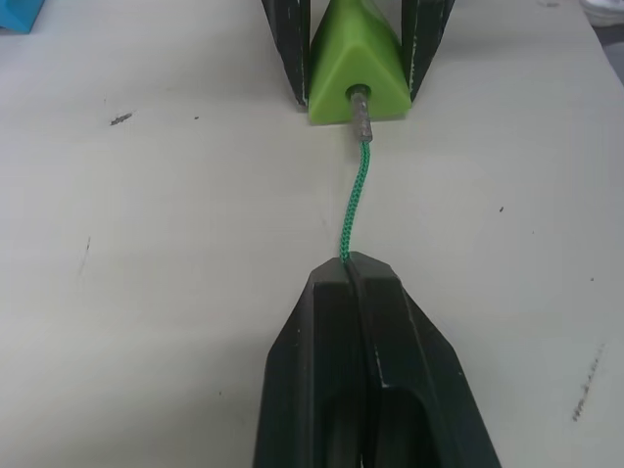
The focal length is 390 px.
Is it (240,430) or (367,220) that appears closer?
(240,430)

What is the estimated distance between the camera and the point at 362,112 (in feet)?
0.36

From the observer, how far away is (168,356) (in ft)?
0.31

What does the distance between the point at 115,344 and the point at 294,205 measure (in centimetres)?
5.9

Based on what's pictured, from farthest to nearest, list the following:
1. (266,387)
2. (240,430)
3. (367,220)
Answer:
(367,220), (240,430), (266,387)

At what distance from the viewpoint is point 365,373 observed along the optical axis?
2.44 inches

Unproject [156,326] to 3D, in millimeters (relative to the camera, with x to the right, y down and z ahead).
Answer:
(-39, 23, 98)

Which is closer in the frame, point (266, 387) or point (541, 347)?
point (266, 387)

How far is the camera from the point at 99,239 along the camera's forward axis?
0.11 metres

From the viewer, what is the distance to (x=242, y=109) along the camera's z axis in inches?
4.96

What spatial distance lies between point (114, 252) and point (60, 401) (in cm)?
3.9

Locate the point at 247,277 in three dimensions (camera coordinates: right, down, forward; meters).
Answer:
(-0.017, 0.011, 0.101)

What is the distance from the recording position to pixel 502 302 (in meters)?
0.10

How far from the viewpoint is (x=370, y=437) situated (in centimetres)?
6.0

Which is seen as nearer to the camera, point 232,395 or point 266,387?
point 266,387

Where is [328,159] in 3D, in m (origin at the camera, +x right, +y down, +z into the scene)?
(0.005, -0.022, 0.116)

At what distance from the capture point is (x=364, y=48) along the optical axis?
10.0cm

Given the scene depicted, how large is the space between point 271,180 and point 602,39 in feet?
0.41

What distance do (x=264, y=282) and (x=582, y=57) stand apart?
13.0 centimetres

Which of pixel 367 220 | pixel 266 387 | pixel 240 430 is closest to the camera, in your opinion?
pixel 266 387

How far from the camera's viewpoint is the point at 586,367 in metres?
0.09

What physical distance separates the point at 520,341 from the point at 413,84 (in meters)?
0.08

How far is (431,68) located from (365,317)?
0.10 meters
